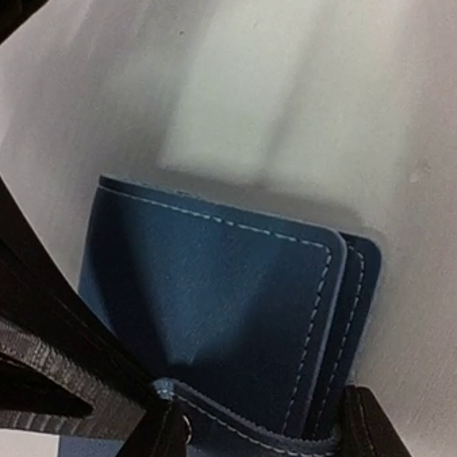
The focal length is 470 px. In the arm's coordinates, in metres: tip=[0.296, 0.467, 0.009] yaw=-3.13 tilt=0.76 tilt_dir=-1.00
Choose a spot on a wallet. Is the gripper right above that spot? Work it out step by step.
Wallet: at (239, 304)
Going straight down, the gripper lands at: (249, 420)
Error right in the picture ≈ -0.002 m
Error up in the picture ≈ 0.026 m
Picture right, in the arm's axes = (cos(yaw), sin(yaw)) = (cos(-3.13), sin(-3.13)) = (-1.000, -0.012)
Picture up, in the arm's axes = (-sin(yaw), cos(yaw)) = (0.012, -1.000)
Move = error right · picture right + error up · picture up = -0.002 · (-1.000, -0.012) + 0.026 · (0.012, -1.000) = (0.002, -0.026) m
Target = tip + move = (0.296, 0.467) + (0.002, -0.026) = (0.298, 0.441) m
Length of the move = √(0.002² + (-0.026)²) = 0.026 m
Lined up (within 0.02 m)? 0.026 ≥ 0.02, so no
